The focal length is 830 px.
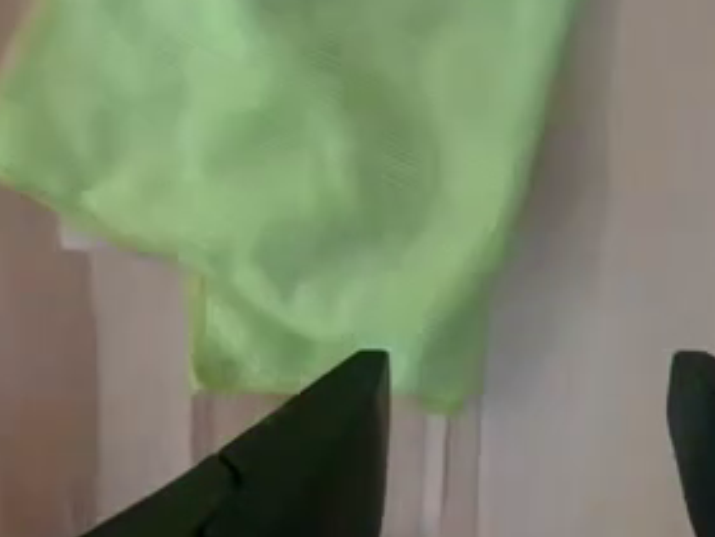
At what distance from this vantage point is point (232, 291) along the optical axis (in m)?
0.29

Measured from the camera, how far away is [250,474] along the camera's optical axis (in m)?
0.07

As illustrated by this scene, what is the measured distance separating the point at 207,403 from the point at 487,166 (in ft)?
0.42

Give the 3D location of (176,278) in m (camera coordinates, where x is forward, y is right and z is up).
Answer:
(0.290, -0.060, -0.003)

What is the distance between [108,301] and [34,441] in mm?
60

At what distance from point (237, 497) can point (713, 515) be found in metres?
0.05

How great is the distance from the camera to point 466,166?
0.883 feet

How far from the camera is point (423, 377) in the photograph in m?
0.29

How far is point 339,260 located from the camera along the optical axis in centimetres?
28.1

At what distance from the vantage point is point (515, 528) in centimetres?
29.5

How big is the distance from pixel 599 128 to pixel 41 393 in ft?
0.70

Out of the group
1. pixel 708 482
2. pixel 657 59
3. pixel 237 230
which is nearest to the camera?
pixel 708 482

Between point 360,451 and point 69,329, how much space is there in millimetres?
234

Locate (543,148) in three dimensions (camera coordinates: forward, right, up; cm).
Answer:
(26.5, 6.1, 3.9)

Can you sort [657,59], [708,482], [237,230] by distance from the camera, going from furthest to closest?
[237,230] → [657,59] → [708,482]

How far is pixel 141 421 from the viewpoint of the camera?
303 mm

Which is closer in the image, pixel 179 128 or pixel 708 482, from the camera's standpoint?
pixel 708 482

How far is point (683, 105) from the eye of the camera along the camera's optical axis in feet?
0.84

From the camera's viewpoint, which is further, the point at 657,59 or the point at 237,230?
the point at 237,230

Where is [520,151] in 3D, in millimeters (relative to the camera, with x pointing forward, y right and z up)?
(266, 54, 38)

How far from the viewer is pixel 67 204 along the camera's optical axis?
0.29 meters

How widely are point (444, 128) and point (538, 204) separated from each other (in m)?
0.04

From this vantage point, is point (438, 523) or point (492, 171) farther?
point (438, 523)
